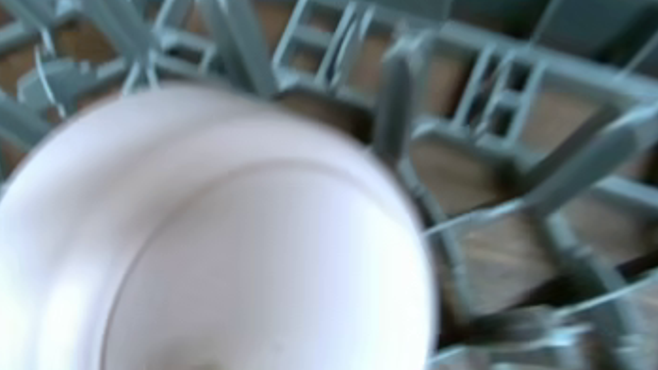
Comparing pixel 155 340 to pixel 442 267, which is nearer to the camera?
pixel 155 340

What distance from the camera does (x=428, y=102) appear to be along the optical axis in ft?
0.777

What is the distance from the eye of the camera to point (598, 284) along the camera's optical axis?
0.693ft

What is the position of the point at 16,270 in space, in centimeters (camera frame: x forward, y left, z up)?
(12.3, 6.7, -1.8)

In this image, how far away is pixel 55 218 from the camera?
0.402ft

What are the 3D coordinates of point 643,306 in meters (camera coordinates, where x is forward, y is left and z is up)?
(0.213, -0.099, -0.039)

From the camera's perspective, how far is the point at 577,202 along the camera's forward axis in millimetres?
225

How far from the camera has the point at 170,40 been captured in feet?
0.803

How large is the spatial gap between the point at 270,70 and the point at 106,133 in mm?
103

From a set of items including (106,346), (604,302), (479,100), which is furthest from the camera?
(479,100)

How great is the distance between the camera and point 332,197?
13.1 centimetres

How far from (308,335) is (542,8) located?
0.466ft

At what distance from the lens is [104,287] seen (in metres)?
0.115

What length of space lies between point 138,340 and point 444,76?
6.35 inches

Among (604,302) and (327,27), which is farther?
(327,27)

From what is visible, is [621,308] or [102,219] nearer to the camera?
[102,219]

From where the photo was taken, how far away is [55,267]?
119 millimetres

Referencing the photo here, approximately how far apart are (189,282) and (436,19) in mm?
152

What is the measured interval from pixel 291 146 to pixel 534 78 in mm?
125

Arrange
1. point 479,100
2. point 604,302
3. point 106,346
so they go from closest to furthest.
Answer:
point 106,346 < point 604,302 < point 479,100

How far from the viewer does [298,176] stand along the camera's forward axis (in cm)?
12.9

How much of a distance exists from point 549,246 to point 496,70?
0.209 ft

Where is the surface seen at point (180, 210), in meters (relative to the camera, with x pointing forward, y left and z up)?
(0.119, 0.030, -0.005)
